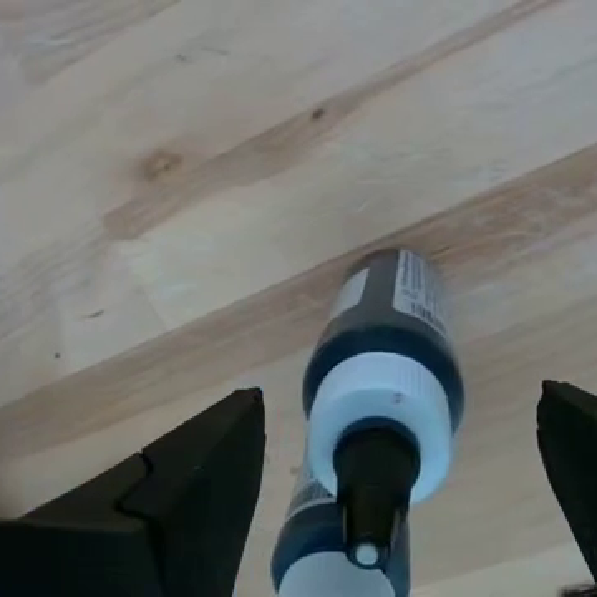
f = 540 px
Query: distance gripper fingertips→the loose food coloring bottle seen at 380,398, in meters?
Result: Approximately 0.007 m.
